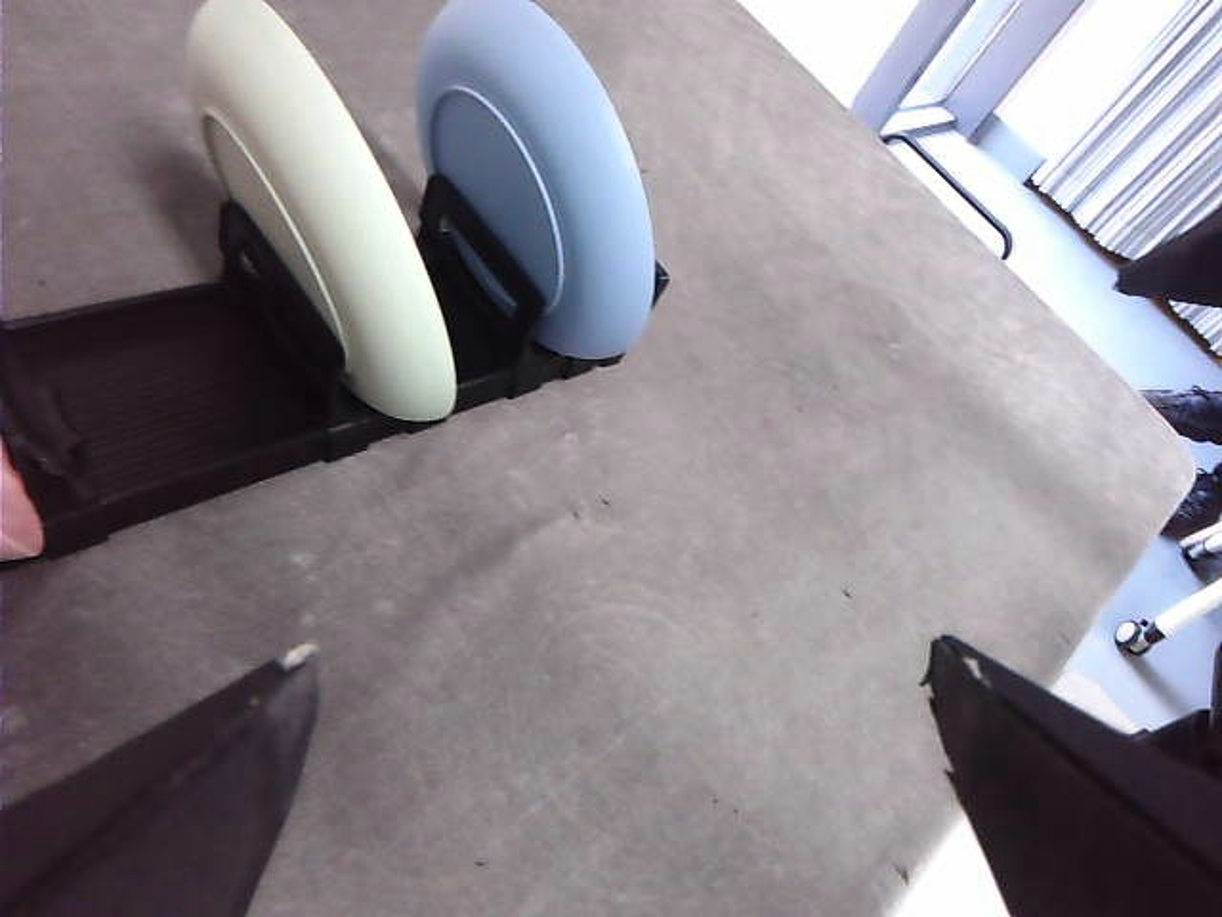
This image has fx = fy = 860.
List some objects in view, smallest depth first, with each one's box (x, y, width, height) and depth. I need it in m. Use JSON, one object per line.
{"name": "blue plate", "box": [416, 0, 239, 359], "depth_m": 0.394}
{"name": "black dish rack", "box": [0, 176, 622, 382], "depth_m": 0.407}

